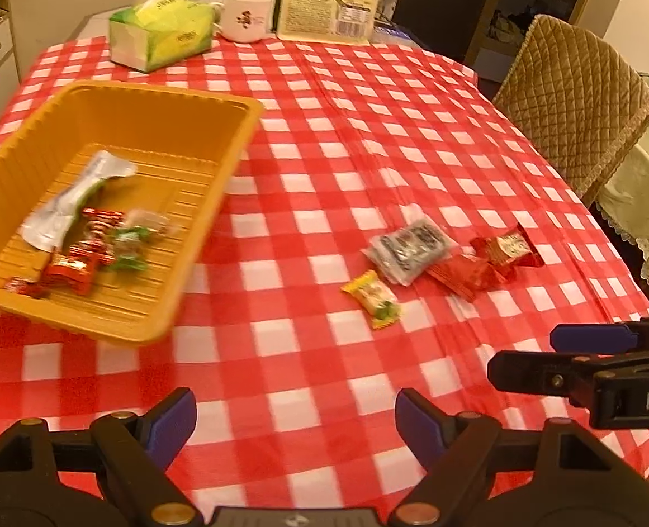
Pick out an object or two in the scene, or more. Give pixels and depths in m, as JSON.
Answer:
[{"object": "silver wrapper", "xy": [75, 202], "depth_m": 0.291}, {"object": "table", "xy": [363, 162], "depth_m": 0.439}]

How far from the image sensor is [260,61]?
58.6 centimetres

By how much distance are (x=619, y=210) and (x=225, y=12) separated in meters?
1.972

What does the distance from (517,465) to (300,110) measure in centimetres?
48.7

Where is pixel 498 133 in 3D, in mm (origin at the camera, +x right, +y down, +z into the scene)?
(282, -212, 610)

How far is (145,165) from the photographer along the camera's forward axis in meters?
0.374

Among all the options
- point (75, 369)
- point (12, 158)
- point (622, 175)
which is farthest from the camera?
point (622, 175)

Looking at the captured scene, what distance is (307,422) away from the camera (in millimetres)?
248

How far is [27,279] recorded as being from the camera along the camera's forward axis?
0.865 feet

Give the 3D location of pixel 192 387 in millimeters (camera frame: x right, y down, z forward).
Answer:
(-82, 77, 244)

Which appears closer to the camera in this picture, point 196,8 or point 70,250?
point 70,250

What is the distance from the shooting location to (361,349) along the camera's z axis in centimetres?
29.3

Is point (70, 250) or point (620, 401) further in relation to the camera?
point (70, 250)

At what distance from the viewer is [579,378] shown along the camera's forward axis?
0.135 metres

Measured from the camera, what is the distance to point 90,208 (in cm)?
30.5

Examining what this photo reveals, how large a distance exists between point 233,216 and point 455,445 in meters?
0.302

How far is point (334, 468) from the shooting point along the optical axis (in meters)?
0.231

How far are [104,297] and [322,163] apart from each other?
0.258m
